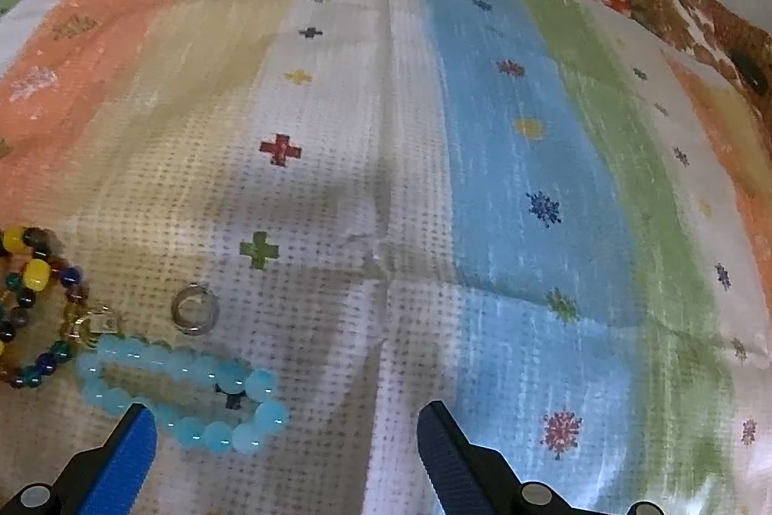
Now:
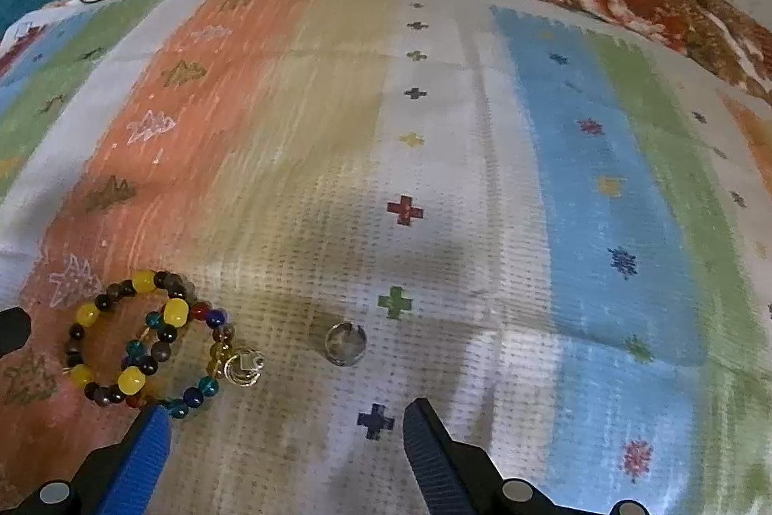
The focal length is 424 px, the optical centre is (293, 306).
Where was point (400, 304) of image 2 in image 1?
[265, 251]
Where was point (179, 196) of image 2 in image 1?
[49, 149]
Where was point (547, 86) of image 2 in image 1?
[465, 29]
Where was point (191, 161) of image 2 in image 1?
[65, 113]
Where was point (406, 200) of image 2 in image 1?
[282, 139]
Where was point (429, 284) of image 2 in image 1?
[299, 228]
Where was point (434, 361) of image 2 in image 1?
[304, 317]
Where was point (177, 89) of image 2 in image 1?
[65, 43]
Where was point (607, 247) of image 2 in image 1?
[525, 191]
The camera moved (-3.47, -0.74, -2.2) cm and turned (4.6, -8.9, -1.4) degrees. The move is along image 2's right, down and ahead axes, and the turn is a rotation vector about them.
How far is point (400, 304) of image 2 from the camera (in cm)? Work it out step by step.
In image 1: (265, 251)
Lens distortion: small
Corrected for the turn = (265, 251) rotated by (-4.6, 8.9, 1.4) degrees = (332, 285)
Disparity in x = 332 - 400 = -68 px
Pixels from centre = 332 - 293 = 39 px
Depth = (focal length * move right - pixels from centre * move ahead) / disparity = (424 * (-3.47) - 39 * (-2.2)) / (-68) = (-1471.28 - (-85.8)) / (-68) = -1385.48 / (-68) = 20.4 cm
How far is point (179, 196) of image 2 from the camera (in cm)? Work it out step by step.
In image 1: (49, 149)
Lens distortion: too large to triangulate
Depth ≈ 25.1 cm
